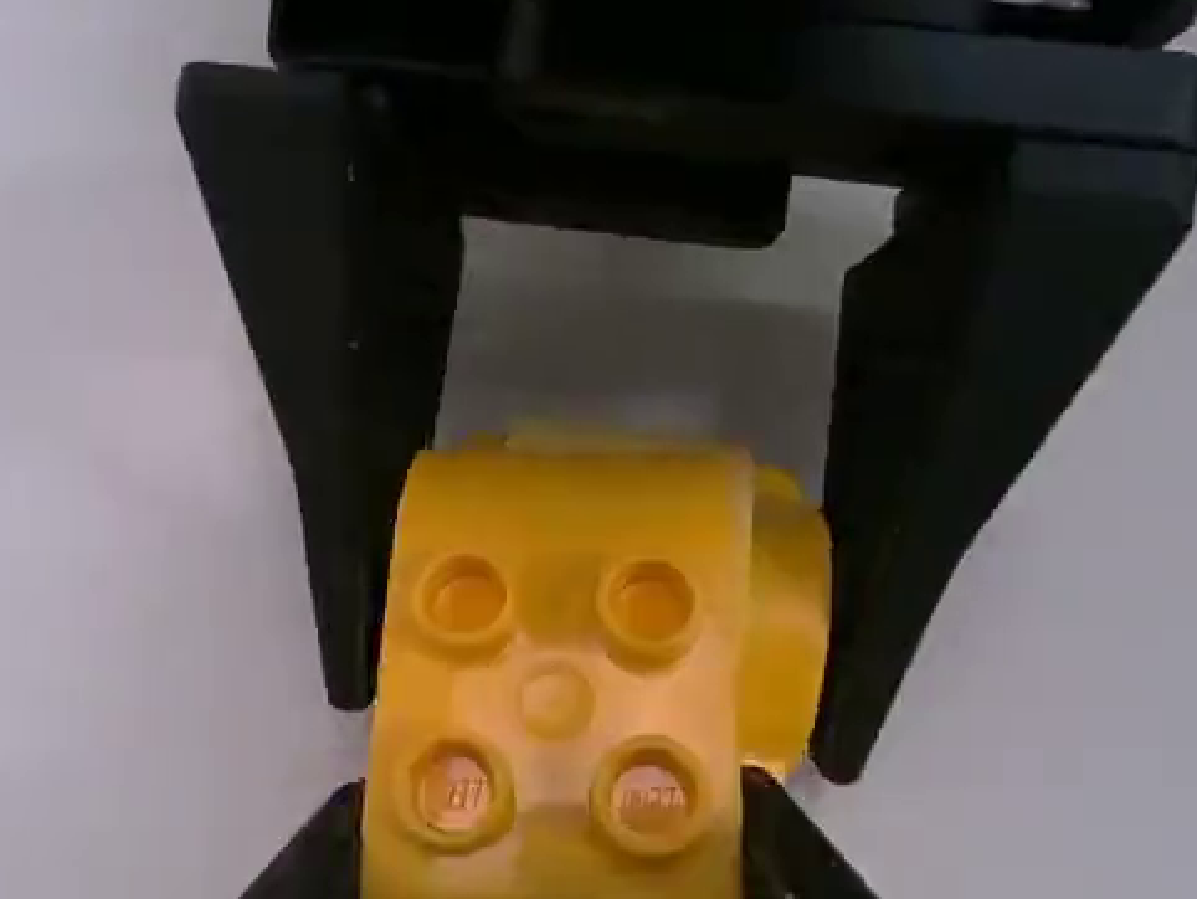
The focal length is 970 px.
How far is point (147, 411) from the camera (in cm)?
15.8
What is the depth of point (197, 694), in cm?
13.9
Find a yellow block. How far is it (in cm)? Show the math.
Location: (594, 641)
Edges: (374, 739), (735, 778)
Size in the image = sqrt((735 - 374)^2 + (778 - 739)^2) = 363 px
Physical size ≈ 3.1 cm
Distance from the camera = focal length * physical size / size in the image = 970 * 3.1 / 363 = 8.3 cm
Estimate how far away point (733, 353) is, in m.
0.163
